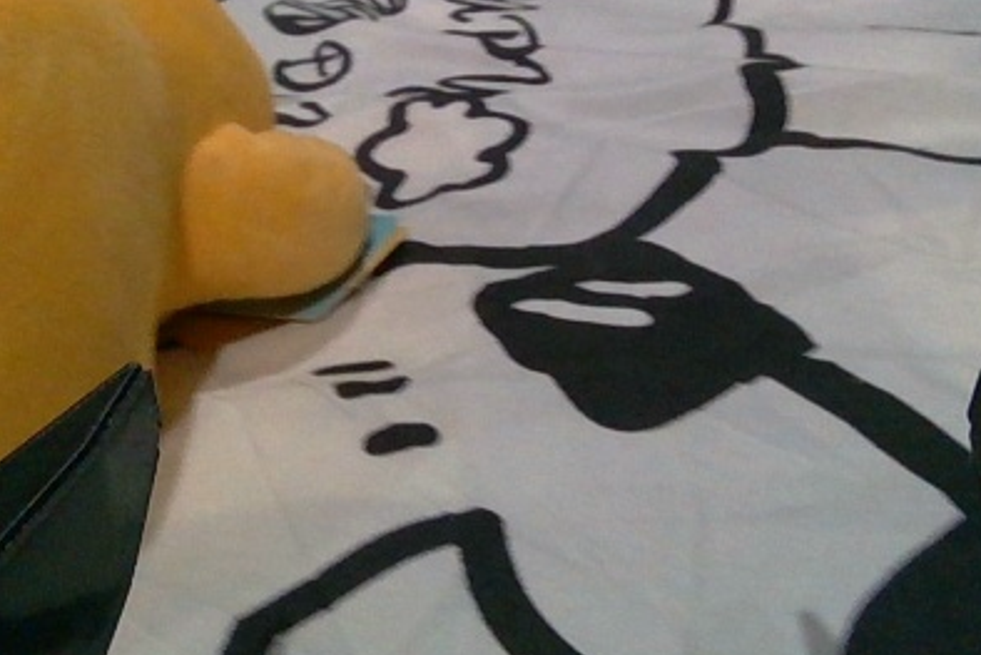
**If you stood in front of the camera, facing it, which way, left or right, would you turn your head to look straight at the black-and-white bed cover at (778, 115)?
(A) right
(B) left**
(B) left

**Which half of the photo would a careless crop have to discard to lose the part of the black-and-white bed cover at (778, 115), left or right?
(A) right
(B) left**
(A) right

